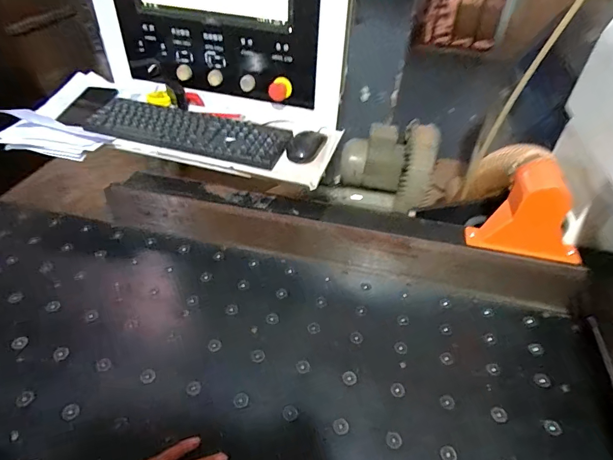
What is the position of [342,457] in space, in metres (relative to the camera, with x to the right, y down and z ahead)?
(0.048, 0.300, 0.529)

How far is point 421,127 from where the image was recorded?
151.0cm

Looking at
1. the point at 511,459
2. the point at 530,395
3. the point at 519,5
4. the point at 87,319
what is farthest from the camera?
the point at 519,5

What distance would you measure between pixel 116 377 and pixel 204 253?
0.269m

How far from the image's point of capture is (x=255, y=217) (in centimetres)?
77.3

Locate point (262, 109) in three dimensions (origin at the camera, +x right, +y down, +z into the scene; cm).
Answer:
(-9.9, -27.4, 91.4)

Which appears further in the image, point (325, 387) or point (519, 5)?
point (519, 5)

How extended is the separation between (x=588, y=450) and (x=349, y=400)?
333 mm

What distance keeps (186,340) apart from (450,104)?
2.520 metres

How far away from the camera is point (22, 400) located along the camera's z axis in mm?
574

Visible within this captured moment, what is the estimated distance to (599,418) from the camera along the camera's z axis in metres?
0.581

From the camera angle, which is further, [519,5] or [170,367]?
[519,5]

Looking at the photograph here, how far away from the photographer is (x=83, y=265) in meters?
0.749

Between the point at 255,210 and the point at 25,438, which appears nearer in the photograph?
the point at 25,438

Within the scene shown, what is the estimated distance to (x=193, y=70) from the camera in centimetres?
90.8

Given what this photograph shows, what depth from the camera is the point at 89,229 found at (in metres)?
0.818

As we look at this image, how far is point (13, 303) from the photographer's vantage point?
0.687 meters

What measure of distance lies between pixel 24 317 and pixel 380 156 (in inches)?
49.15

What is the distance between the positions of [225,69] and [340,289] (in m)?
0.549

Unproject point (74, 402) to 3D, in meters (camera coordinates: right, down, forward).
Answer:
(-0.330, 0.245, 0.576)

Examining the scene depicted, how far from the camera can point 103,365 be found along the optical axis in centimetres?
61.5

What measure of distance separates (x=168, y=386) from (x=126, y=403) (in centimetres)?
5.8

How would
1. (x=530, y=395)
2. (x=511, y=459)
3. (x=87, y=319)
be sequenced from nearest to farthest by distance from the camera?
(x=511, y=459)
(x=530, y=395)
(x=87, y=319)
